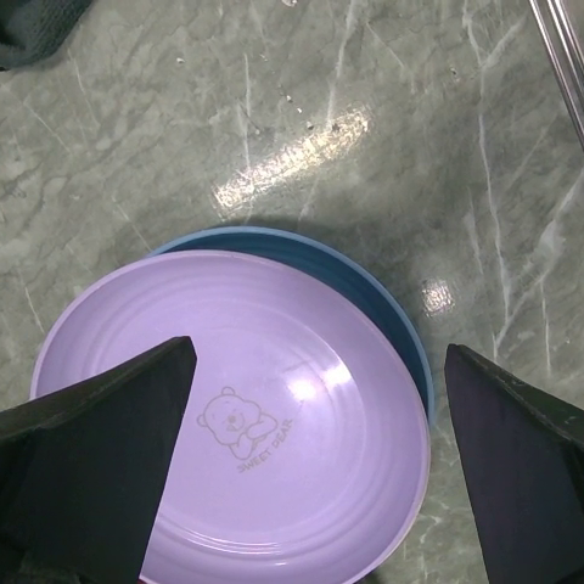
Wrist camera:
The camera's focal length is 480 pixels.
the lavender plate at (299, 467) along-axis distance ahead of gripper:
0.010 meters.
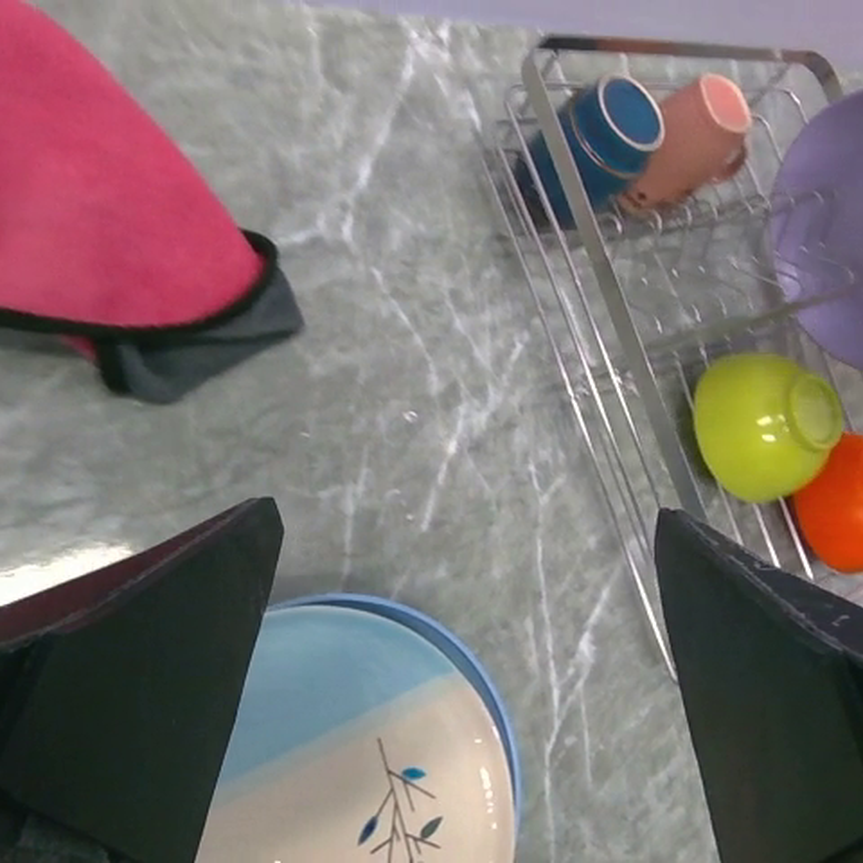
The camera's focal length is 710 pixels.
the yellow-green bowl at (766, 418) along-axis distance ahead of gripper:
0.226 meters.
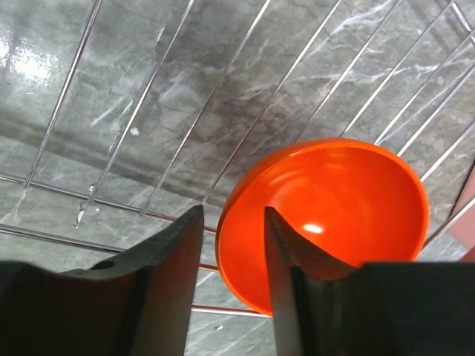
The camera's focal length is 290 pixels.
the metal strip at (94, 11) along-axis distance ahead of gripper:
0.064 meters.
